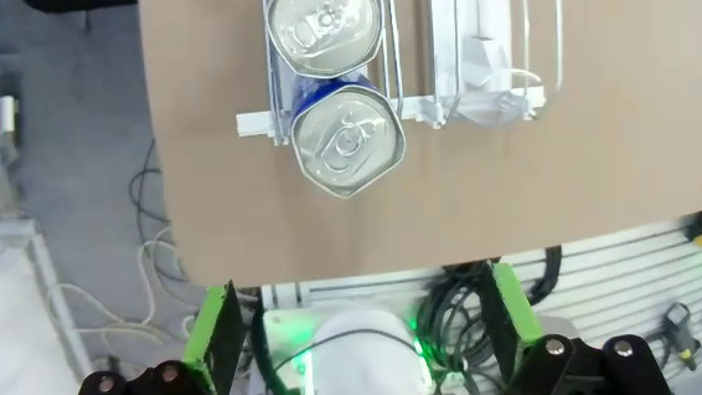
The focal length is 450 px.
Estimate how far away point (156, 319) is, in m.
1.40
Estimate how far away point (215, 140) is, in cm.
33.7
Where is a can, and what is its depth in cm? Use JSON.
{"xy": [326, 6], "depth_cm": 18.4}
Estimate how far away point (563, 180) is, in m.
0.38
